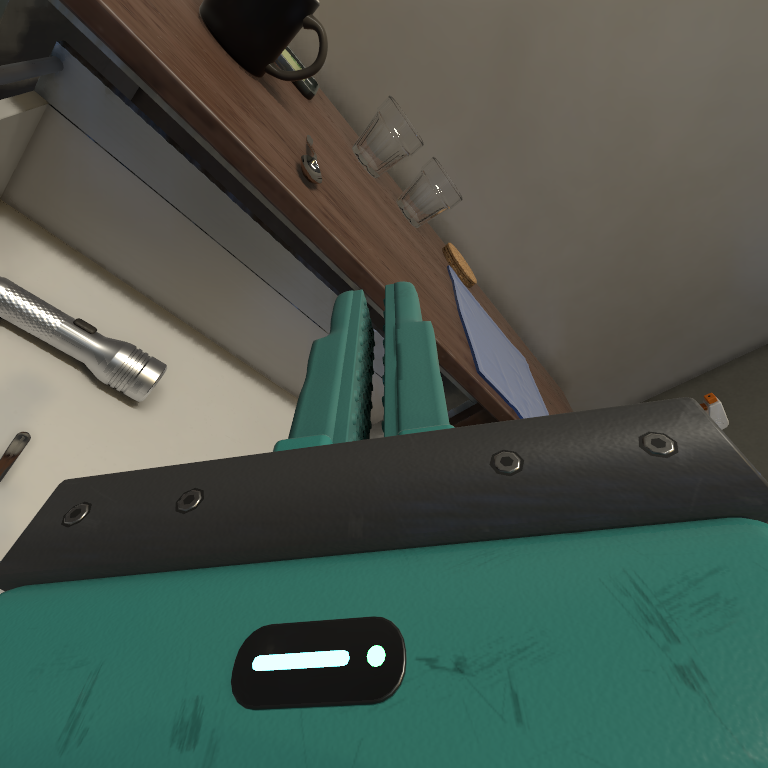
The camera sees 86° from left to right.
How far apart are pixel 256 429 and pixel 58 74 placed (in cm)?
37.5

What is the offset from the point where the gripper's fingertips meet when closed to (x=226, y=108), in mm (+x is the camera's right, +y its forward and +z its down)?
(-130, 189, -203)

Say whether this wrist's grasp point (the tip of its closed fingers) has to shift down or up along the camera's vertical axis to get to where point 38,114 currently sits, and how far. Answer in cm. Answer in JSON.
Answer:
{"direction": "up", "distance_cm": 20.4}

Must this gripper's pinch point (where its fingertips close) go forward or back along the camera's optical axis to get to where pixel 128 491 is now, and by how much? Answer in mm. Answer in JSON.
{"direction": "back", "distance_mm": 80}

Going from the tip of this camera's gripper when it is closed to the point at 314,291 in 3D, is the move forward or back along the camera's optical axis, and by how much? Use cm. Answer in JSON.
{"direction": "forward", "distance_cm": 33.4}

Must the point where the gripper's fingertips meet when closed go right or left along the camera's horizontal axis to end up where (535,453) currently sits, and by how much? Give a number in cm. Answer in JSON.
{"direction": "right", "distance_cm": 2.4}

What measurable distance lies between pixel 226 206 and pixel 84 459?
27.0 cm

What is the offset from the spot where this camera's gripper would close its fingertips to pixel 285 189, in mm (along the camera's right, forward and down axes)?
(-84, 205, -143)

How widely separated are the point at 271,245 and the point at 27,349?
0.787 ft

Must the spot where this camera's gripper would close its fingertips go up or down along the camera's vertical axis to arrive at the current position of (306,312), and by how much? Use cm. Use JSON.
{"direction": "up", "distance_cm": 6.1}

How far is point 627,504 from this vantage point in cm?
5.1

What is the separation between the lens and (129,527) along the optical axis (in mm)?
64

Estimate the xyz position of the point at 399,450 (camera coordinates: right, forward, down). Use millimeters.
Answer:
(2, 65, 11)

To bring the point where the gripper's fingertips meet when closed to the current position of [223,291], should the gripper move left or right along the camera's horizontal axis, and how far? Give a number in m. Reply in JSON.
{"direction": "left", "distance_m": 0.187}

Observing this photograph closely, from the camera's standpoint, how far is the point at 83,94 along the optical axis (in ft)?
1.137

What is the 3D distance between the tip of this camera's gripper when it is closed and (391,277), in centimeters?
32.2

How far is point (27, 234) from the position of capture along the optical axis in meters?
0.406

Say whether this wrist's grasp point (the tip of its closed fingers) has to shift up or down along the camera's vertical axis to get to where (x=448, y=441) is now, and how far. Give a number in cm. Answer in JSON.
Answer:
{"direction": "down", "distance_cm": 3.6}

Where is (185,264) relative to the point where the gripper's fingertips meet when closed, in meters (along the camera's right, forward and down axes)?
(-0.220, 0.305, -0.106)

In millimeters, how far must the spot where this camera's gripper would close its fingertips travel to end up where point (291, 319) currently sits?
381
